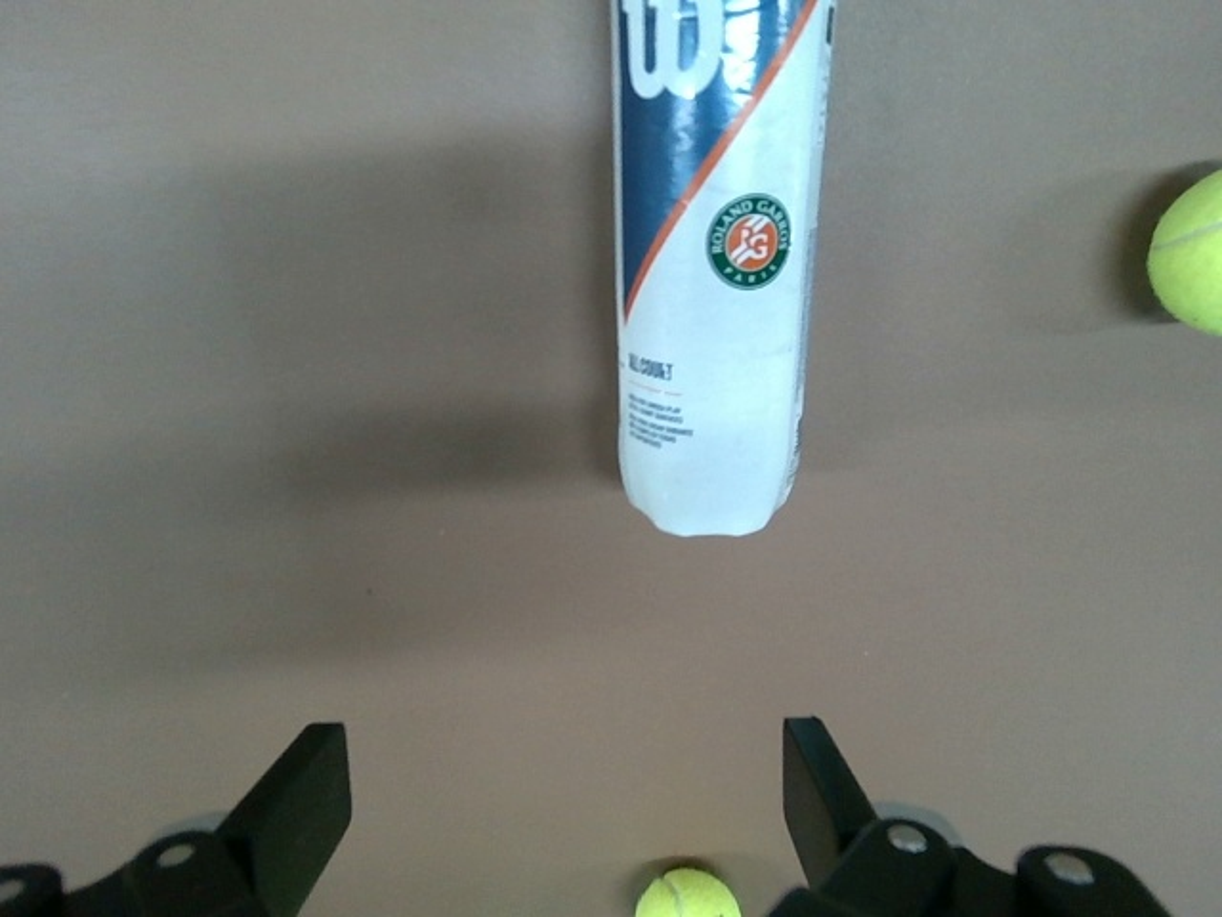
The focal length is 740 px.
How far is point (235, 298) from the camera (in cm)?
31.6
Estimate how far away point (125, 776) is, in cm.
43.4
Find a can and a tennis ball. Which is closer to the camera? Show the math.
Can: at (718, 77), depth ~ 22.1 cm
Tennis ball: at (1186, 247), depth ~ 27.8 cm
Comparison: 22.1 < 27.8
Closer to the camera: can
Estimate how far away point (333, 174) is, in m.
0.295
